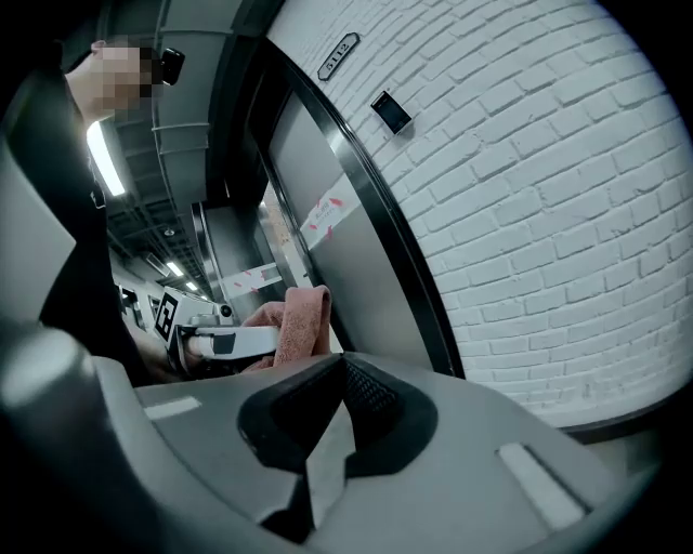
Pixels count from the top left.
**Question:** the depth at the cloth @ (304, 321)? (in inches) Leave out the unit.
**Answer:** 5.4

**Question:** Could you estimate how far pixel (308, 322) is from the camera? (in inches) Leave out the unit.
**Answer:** 5.4

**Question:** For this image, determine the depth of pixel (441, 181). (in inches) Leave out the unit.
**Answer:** 14.5

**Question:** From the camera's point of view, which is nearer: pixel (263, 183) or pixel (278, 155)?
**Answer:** pixel (278, 155)

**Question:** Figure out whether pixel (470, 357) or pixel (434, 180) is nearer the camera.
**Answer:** pixel (434, 180)

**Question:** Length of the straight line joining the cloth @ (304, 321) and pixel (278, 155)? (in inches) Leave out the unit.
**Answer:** 63.3

